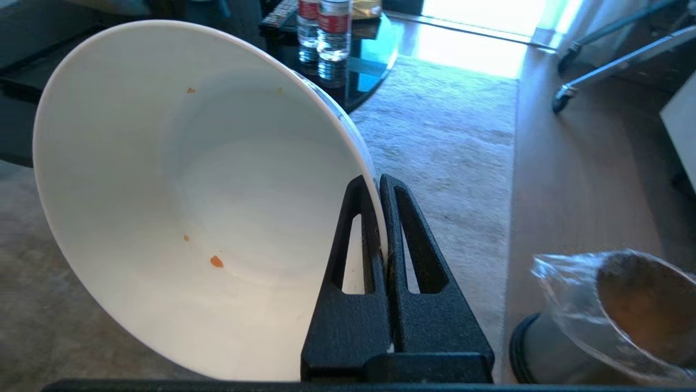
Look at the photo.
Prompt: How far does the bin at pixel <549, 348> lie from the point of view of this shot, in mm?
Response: Roughly 681 mm

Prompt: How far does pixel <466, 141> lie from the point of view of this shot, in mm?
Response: Roughly 1250 mm

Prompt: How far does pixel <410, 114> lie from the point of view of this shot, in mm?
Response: Roughly 1343 mm

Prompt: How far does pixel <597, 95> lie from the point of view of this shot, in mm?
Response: Roughly 1499 mm

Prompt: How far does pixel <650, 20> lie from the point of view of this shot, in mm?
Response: Roughly 1454 mm

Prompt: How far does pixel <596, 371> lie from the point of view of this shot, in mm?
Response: Roughly 582 mm

